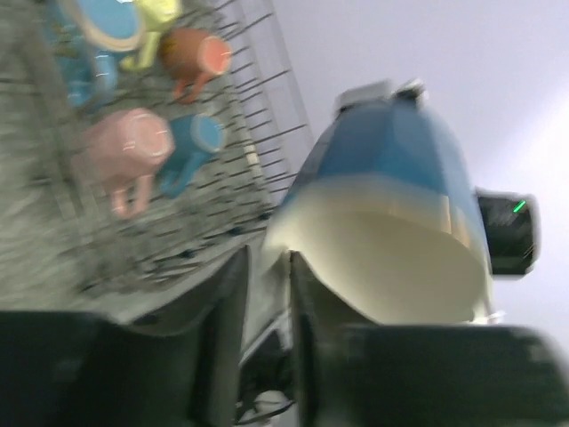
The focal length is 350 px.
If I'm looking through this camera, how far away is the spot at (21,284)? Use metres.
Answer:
0.376 meters
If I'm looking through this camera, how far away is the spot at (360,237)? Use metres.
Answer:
0.150 meters
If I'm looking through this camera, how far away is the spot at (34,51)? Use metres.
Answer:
0.436 meters
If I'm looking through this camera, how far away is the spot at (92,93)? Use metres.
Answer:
0.417 meters
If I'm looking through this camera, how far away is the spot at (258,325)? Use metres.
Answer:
0.703 meters
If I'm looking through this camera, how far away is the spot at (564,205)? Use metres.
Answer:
0.601 meters
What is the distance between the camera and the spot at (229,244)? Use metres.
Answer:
0.680 meters
